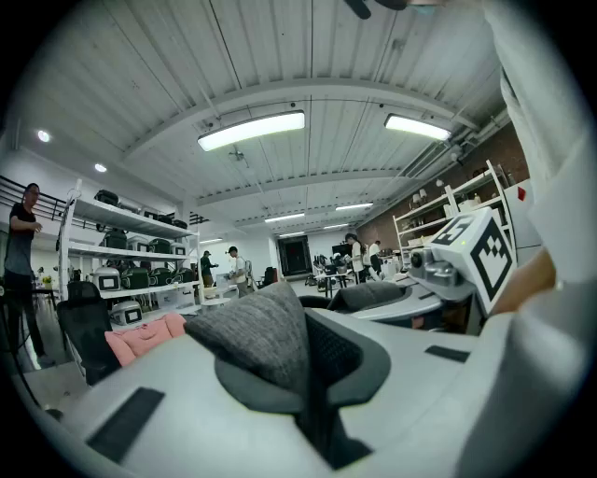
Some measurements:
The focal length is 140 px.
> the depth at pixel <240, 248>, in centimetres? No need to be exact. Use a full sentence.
From the lens, pixel <240, 248> is about 496 centimetres away.
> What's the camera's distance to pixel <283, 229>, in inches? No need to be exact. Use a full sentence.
Measured from the camera, pixel <283, 229> is 195 inches away.
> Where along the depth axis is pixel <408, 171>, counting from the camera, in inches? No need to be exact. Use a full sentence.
Measured from the camera, pixel <408, 171> is 105 inches away.
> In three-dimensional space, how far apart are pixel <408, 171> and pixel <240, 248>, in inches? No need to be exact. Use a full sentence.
The estimated distance from pixel <240, 248> to pixel <408, 171> is 222 inches.
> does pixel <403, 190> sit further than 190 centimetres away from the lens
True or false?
True.
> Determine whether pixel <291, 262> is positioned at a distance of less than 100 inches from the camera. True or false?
False.
